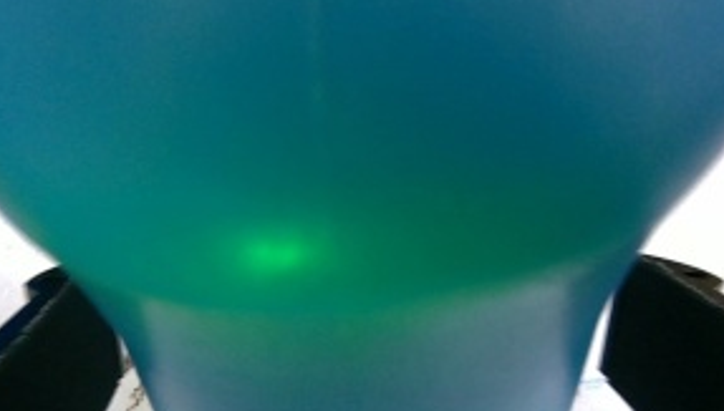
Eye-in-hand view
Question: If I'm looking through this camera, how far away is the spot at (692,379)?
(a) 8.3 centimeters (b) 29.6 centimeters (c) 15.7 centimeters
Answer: (a) 8.3 centimeters

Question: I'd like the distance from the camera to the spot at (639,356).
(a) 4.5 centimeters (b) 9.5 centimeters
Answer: (b) 9.5 centimeters

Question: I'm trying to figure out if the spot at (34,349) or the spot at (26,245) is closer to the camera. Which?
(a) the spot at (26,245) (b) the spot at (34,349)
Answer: (b) the spot at (34,349)

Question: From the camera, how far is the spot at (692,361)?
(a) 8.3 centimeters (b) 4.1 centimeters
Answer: (a) 8.3 centimeters

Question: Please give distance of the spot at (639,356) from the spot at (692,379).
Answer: 1.2 centimeters.

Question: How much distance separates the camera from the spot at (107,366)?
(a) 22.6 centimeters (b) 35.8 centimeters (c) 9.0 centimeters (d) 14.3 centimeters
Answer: (c) 9.0 centimeters

